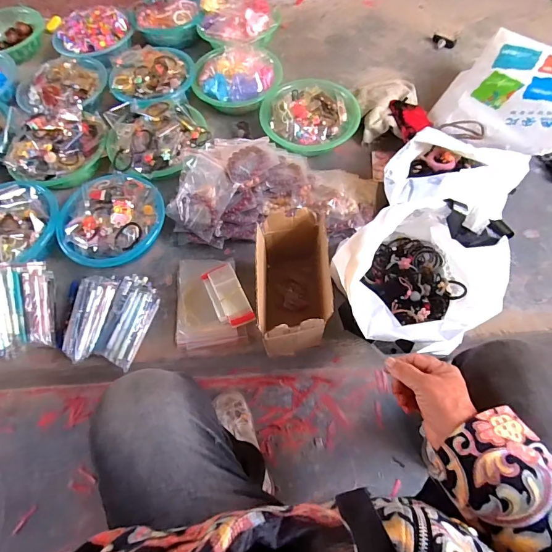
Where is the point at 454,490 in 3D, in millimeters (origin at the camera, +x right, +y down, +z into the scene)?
(171, 206, 350)

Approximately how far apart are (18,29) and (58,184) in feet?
2.177

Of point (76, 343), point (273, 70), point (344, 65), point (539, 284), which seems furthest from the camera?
point (344, 65)

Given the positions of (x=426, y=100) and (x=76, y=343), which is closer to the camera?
(x=76, y=343)

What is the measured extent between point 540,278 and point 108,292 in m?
0.877

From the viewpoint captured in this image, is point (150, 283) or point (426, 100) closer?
point (150, 283)

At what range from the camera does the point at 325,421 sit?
82.7cm

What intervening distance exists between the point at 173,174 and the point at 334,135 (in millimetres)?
396

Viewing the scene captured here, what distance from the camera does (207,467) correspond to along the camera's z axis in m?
0.422

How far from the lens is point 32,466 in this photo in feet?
2.677

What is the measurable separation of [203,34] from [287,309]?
83.5 cm

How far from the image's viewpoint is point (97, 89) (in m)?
0.957

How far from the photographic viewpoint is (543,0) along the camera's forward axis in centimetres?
114.0

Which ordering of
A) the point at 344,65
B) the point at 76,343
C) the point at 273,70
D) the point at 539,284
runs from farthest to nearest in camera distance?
the point at 344,65 > the point at 273,70 > the point at 539,284 > the point at 76,343

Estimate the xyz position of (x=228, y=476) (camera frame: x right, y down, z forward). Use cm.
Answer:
(-5.6, 24.0, 43.5)

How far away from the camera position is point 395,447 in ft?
2.582

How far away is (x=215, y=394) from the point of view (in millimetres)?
879

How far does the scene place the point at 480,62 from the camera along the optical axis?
0.901 m

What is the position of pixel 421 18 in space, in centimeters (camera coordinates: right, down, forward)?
(45.2, -80.1, 113.1)

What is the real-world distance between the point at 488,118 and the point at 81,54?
1.084m

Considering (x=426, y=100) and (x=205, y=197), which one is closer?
(x=205, y=197)

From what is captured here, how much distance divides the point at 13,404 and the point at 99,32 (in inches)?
39.69

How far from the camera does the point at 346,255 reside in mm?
641
